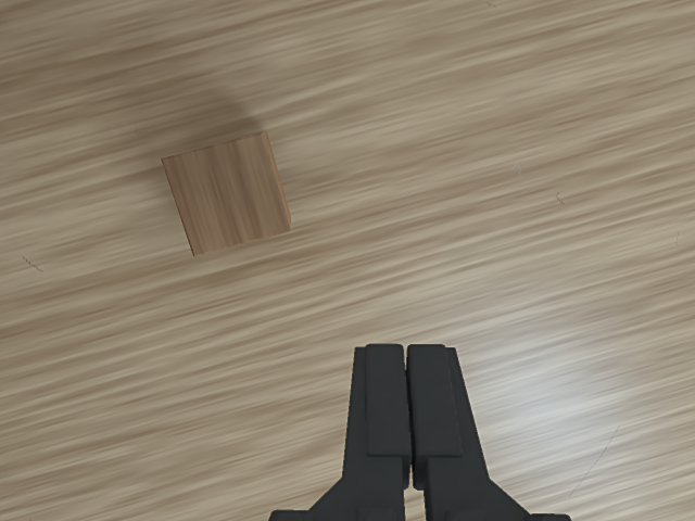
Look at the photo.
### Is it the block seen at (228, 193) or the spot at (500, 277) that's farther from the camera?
It's the spot at (500, 277).

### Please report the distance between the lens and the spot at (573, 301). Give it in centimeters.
21.6 cm.

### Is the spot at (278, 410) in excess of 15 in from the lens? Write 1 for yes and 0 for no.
0

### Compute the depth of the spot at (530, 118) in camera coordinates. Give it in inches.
Somewhere near 7.8 in.

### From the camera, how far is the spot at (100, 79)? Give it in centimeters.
Looks like 18.0 cm.

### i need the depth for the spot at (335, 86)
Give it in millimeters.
Looks like 188 mm.

